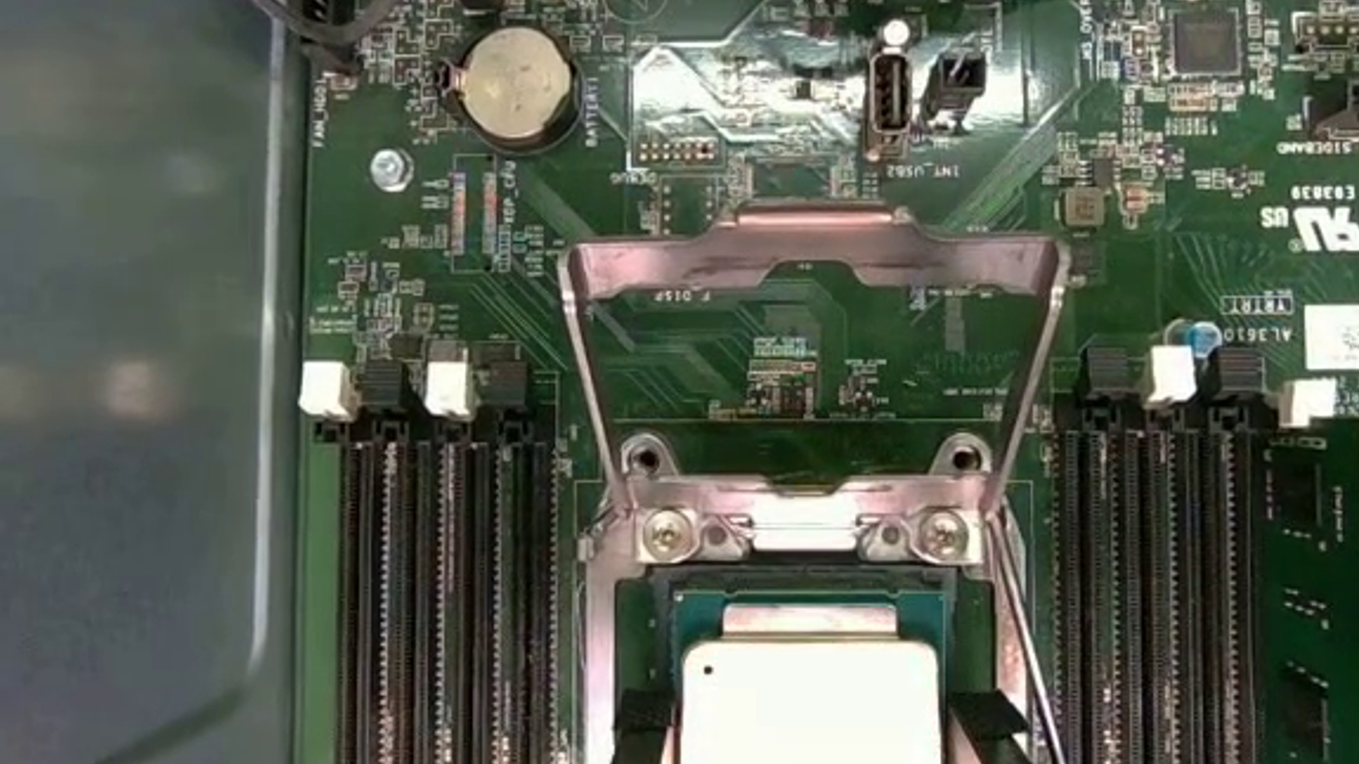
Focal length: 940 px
<question>Jaw opening for the chip at pixel column 1206, row 34?</question>
<answer>around 0.012 meters</answer>
<question>distance camera the chip at pixel column 1206, row 34</question>
<answer>around 0.166 meters</answer>
<question>Measure the straight-line distance from the chip at pixel column 1206, row 34 to the green motherboard at pixel column 1258, row 140.</question>
<answer>around 0.021 meters</answer>
